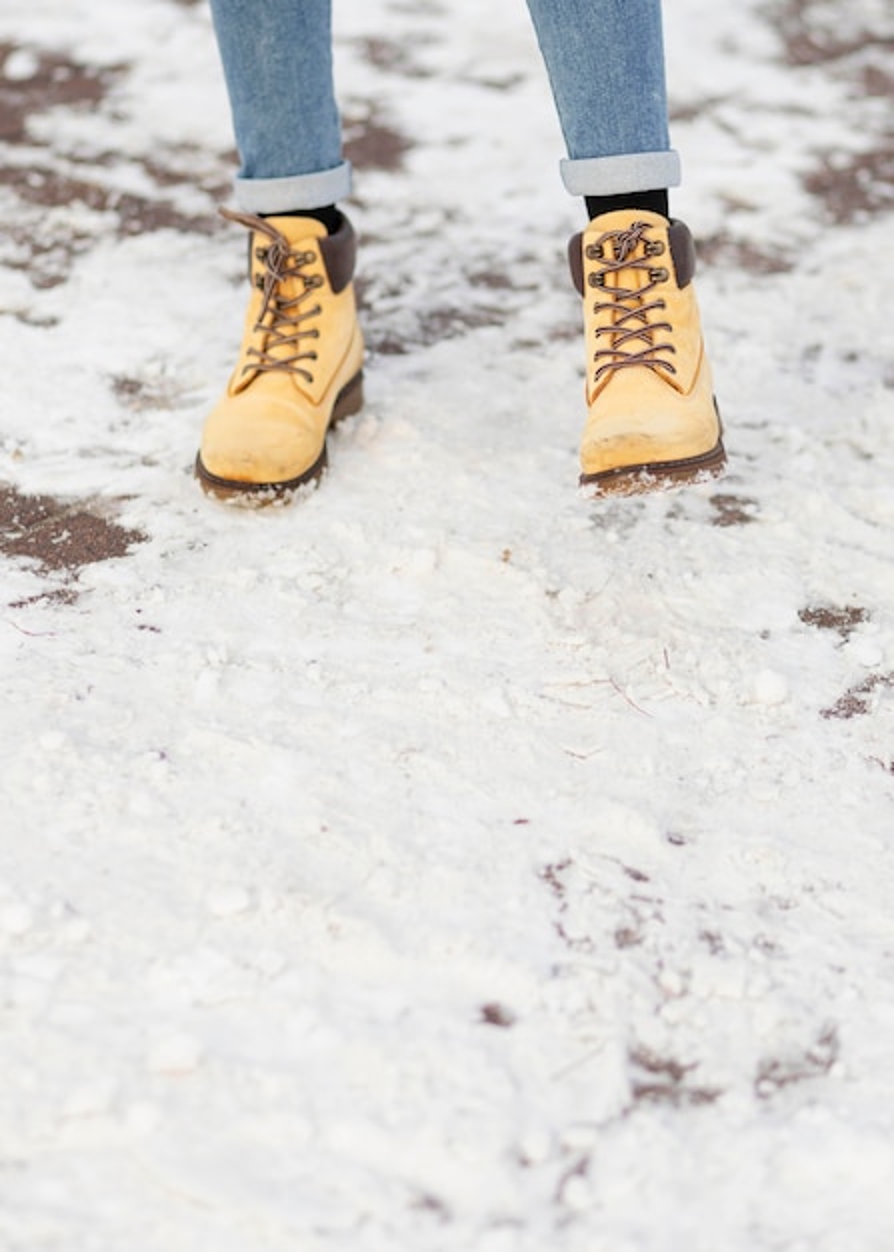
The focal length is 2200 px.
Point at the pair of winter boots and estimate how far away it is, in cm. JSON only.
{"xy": [329, 359], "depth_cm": 163.1}
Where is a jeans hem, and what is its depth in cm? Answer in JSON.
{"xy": [621, 173], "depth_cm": 148.7}
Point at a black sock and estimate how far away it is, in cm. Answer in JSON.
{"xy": [629, 203], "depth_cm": 151.1}
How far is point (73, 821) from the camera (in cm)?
131.3
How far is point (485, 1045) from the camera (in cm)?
121.0
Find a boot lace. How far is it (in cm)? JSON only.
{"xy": [279, 305], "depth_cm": 162.5}
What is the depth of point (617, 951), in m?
1.263
